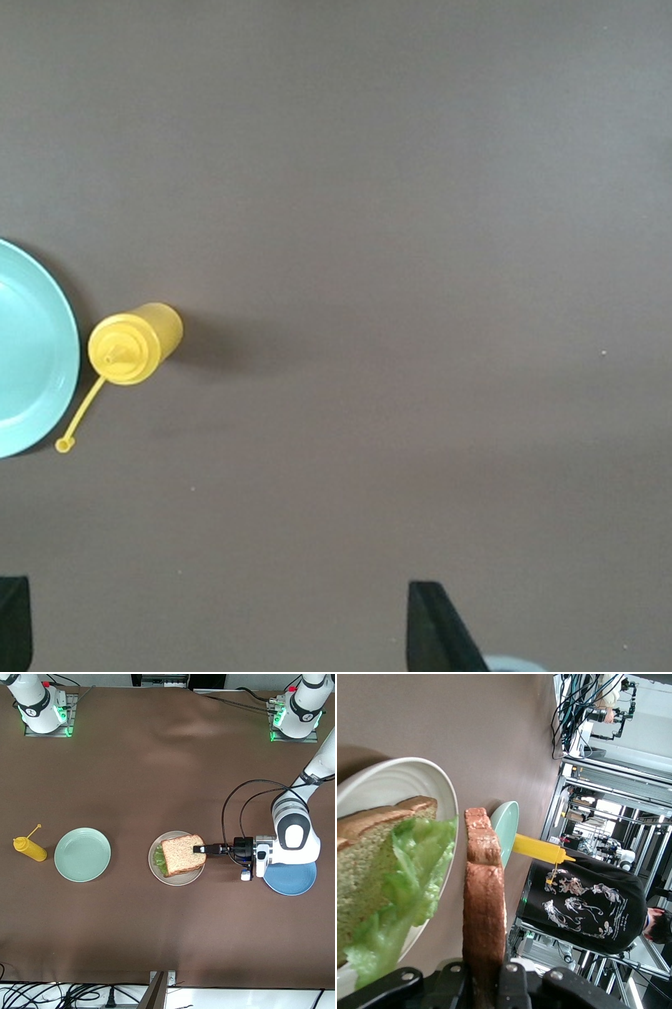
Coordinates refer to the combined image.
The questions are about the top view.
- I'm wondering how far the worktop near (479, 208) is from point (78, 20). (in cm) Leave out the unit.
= 36.6
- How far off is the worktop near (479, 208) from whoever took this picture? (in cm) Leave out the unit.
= 55.9
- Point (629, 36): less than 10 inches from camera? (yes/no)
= no
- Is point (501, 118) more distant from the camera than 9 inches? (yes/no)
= yes
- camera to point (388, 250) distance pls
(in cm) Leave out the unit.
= 55.8
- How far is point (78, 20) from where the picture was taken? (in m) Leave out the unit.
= 0.516
